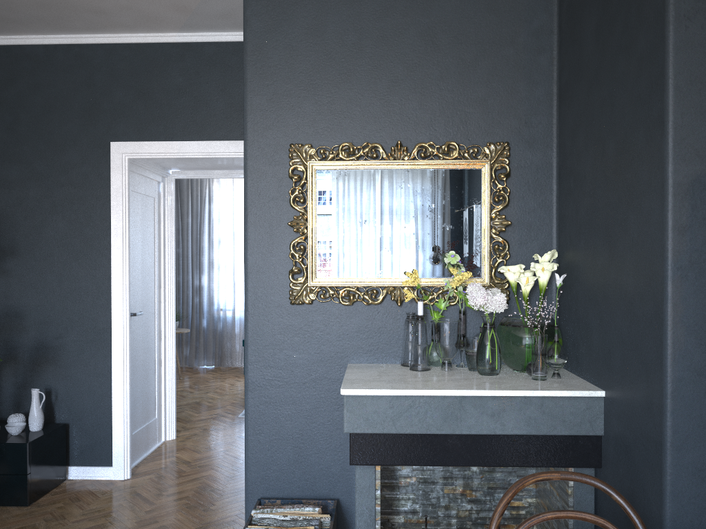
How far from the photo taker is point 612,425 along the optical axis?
2225 mm

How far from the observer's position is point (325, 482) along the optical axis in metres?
2.96

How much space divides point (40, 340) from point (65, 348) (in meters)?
0.19

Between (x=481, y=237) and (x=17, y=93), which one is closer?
(x=481, y=237)

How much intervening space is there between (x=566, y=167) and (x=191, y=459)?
337 cm

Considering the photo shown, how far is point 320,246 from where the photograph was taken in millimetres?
2925

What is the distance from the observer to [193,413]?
5975 mm

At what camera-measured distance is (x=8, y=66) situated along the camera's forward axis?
415 centimetres

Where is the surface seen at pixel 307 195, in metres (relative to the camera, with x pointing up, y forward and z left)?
(0.37, 2.92, 0.22)

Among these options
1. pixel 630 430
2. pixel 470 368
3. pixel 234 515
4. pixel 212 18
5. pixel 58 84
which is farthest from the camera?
pixel 58 84

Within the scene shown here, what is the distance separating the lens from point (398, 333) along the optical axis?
2.94 metres

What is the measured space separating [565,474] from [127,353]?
331cm

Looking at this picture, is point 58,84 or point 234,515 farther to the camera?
point 58,84

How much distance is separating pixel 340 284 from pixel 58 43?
9.16 feet

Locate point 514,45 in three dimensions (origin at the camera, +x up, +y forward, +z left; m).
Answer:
(1.08, 2.90, -0.77)

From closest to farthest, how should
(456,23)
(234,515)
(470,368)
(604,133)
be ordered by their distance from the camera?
(604,133), (470,368), (456,23), (234,515)

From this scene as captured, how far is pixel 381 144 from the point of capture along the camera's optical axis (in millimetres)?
2928

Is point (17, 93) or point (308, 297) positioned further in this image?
point (17, 93)

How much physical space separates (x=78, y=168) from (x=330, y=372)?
243 cm

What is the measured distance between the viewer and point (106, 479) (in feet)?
13.5

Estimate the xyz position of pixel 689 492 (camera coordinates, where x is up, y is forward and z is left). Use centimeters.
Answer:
(-65, 181, -100)

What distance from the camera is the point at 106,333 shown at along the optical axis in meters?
4.15

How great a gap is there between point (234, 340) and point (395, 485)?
6.09 m
